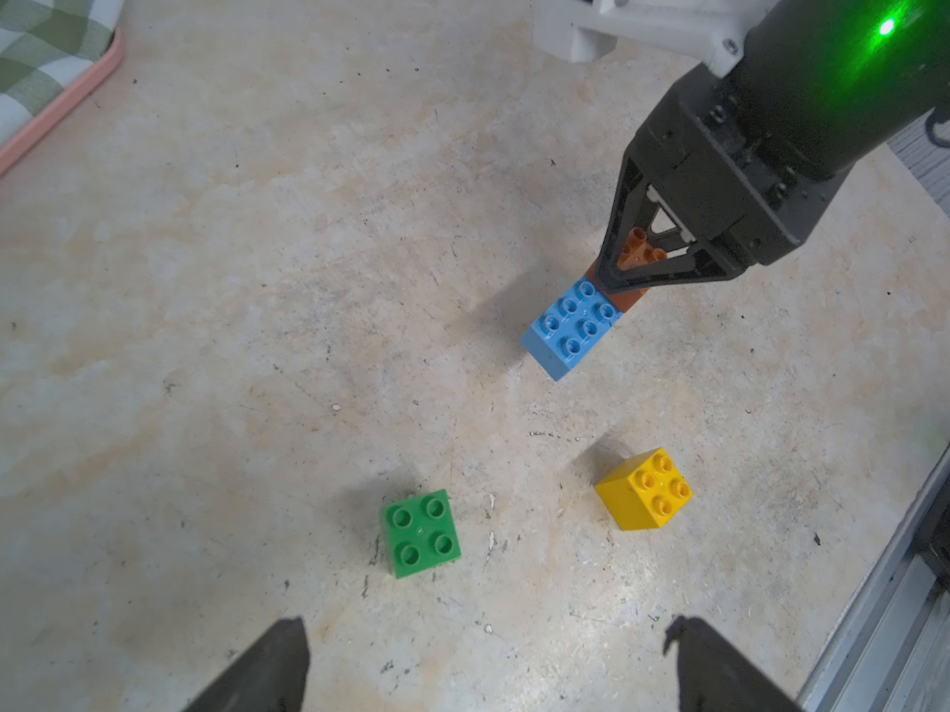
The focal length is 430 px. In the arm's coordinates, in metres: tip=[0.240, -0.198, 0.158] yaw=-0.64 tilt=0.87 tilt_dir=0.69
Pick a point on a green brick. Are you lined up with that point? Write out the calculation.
Green brick: pixel (421, 533)
Where the gripper would land, going straight down: (400, 592)
Error right in the picture ≈ 0.004 m
Error up in the picture ≈ 0.025 m
Picture right, in the arm's axes = (cos(yaw), sin(yaw)) = (cos(-0.64), sin(-0.64)) = (0.802, -0.597)
Picture up, in the arm's axes = (-sin(yaw), cos(yaw)) = (0.597, 0.802)
Move = error right × picture right + error up × picture up = 0.004 × (0.802, -0.597) + 0.025 × (0.597, 0.802) = (0.018, 0.018) m
Target = tip + move = (0.240, -0.198) + (0.018, 0.018) = (0.258, -0.180) m
Length of the move = √(0.018² + 0.018²) = 0.025 m
Lined up (within 0.02 m)? 0.025 ≥ 0.02, so no
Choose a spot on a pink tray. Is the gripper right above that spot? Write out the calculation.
Pink tray: pixel (38, 132)
Where the gripper would land, going straight down: (400, 592)
Error right in the picture ≈ -0.212 m
Error up in the picture ≈ 0.220 m
Picture right, in the arm's axes = (cos(yaw), sin(yaw)) = (cos(-0.64), sin(-0.64)) = (0.802, -0.597)
Picture up, in the arm's axes = (-sin(yaw), cos(yaw)) = (0.597, 0.802)
Move = error right × picture right + error up × picture up = -0.212 × (0.802, -0.597) + 0.220 × (0.597, 0.802) = (-0.039, 0.303) m
Target = tip + move = (0.240, -0.198) + (-0.039, 0.303) = (0.201, 0.105) m
Length of the move = √((-0.039)² + 0.303²) = 0.305 m
Lined up (within 0.02 m)? 0.305 ≥ 0.02, so no
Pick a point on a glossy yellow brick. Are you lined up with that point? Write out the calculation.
Glossy yellow brick: pixel (645, 490)
Where the gripper would land, going straight down: (400, 592)
Error right in the picture ≈ 0.127 m
Error up in the picture ≈ 0.049 m
Picture right, in the arm's axes = (cos(yaw), sin(yaw)) = (cos(-0.64), sin(-0.64)) = (0.802, -0.597)
Picture up, in the arm's axes = (-sin(yaw), cos(yaw)) = (0.597, 0.802)
Move = error right × picture right + error up × picture up = 0.127 × (0.802, -0.597) + 0.049 × (0.597, 0.802) = (0.131, -0.037) m
Target = tip + move = (0.240, -0.198) + (0.131, -0.037) = (0.371, -0.235) m
Length of the move = √(0.131² + (-0.037)²) = 0.136 m
Lined up (within 0.02 m)? 0.136 ≥ 0.02, so no
